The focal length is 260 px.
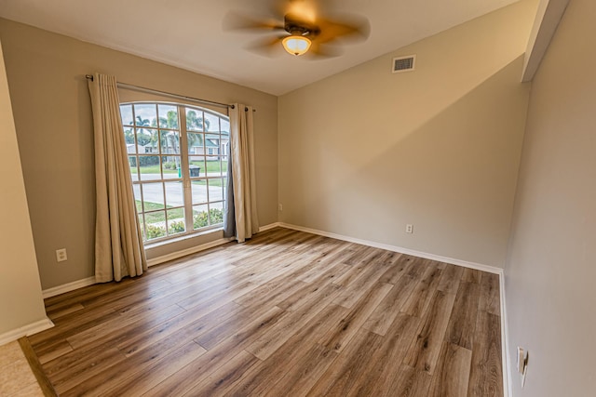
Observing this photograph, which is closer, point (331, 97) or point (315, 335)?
point (315, 335)

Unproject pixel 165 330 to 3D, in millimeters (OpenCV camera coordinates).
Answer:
(-1049, 1045, 2057)

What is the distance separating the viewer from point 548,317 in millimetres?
1025

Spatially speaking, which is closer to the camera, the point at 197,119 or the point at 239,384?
the point at 239,384

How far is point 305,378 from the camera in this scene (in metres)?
1.63

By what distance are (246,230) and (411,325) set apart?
2.78 m

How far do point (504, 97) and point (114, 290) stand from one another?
458 centimetres

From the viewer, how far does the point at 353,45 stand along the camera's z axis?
3.13m

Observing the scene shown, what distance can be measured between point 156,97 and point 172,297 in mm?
2284

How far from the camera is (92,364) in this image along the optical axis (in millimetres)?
1715

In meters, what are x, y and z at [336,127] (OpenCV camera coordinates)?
(0.61, -1.12, 4.13)

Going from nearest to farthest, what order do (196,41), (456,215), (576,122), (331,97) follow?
(576,122), (196,41), (456,215), (331,97)

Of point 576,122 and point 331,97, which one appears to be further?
point 331,97

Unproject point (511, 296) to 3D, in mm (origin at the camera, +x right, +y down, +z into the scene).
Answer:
(1691, 774, 2059)

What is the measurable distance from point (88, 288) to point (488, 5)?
503 cm

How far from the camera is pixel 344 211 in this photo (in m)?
4.22

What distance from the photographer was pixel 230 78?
375 centimetres

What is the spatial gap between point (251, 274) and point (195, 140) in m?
2.02

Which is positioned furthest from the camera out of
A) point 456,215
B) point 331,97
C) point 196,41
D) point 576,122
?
point 331,97

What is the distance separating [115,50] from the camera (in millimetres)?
2682

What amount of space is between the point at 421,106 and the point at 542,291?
9.01ft

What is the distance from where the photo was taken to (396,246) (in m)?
3.76

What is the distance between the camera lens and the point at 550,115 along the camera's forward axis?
4.76 feet
